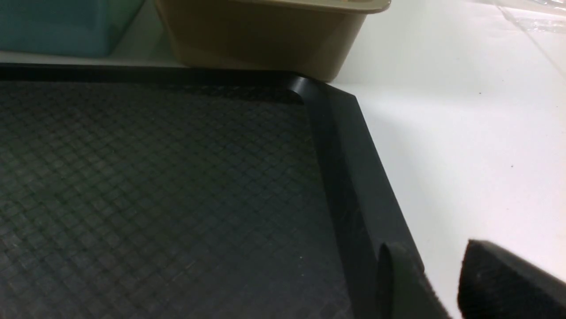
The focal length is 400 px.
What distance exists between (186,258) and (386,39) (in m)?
0.382

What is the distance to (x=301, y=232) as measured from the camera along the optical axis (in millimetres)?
271

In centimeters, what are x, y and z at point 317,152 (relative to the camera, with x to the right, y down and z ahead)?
(2.1, -1.2, 32.9)

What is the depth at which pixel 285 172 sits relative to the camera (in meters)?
0.311

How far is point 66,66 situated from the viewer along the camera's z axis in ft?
1.219

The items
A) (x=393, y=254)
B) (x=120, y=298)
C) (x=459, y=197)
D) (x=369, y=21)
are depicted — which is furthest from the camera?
(x=369, y=21)

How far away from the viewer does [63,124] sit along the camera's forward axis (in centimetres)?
32.7

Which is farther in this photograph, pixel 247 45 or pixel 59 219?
pixel 247 45

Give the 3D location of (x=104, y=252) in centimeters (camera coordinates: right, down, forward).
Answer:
(-11.3, 5.2, 24.4)

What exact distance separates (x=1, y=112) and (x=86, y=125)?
73 millimetres

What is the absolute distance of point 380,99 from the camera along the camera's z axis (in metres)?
0.405

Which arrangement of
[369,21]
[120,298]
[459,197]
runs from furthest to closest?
[369,21], [459,197], [120,298]

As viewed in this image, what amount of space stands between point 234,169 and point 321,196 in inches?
2.76

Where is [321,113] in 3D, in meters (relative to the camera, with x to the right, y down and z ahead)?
(0.027, -0.048, 0.356)

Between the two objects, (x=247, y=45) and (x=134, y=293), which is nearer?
(x=134, y=293)

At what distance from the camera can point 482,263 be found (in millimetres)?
102

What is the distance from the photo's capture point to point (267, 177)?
305mm

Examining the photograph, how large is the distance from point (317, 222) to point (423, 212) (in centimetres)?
8.2

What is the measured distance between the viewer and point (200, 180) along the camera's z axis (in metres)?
0.297

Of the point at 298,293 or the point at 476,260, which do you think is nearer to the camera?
the point at 476,260

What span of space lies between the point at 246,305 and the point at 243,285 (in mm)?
13

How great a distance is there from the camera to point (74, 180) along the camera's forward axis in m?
0.284

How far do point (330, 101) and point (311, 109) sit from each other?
0.023 meters
